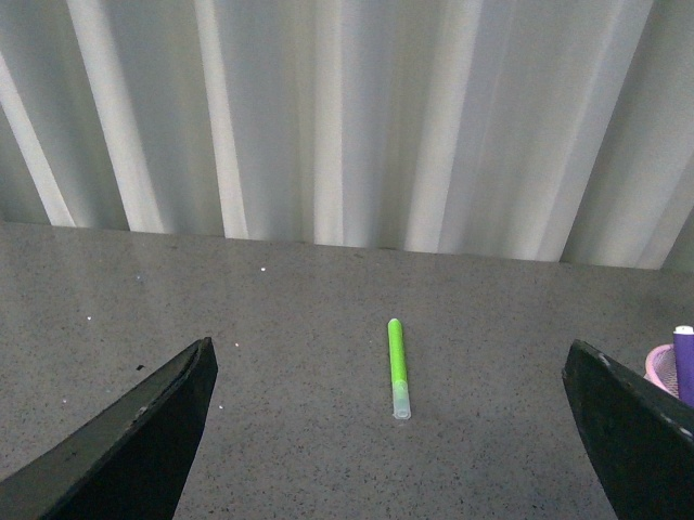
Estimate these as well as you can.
How far would the fingers have to move in a straight line to touch the purple pen? Roughly is fine. Tell me briefly. -> Something like 37 cm.
